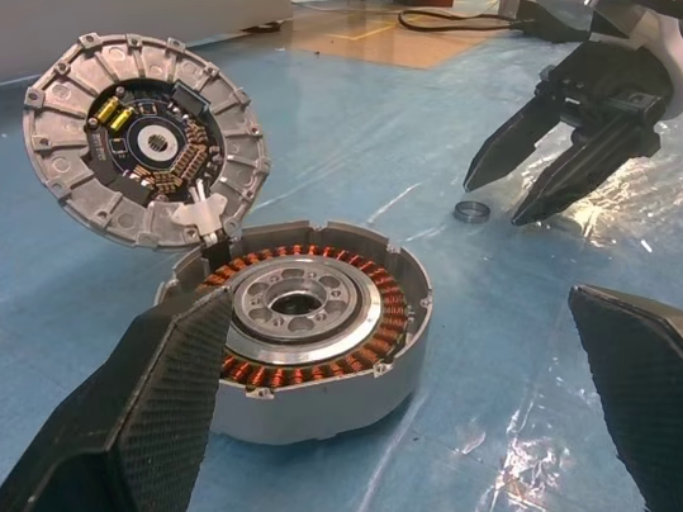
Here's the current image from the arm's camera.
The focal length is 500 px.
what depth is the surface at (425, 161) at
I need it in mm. Depth: 350 millimetres.
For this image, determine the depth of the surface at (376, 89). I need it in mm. It's roughly 504 millimetres from the lens.
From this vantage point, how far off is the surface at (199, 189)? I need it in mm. 198 millimetres or so.
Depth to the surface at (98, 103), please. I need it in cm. 18.4 centimetres, roughly.
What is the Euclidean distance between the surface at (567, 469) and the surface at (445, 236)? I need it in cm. Approximately 13.9 centimetres.
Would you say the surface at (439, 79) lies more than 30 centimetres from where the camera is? Yep
